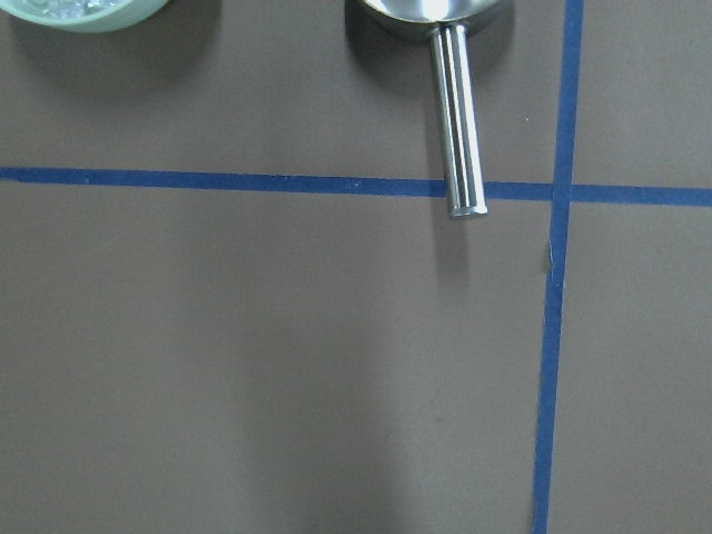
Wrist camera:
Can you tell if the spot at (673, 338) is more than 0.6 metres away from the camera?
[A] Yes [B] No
B
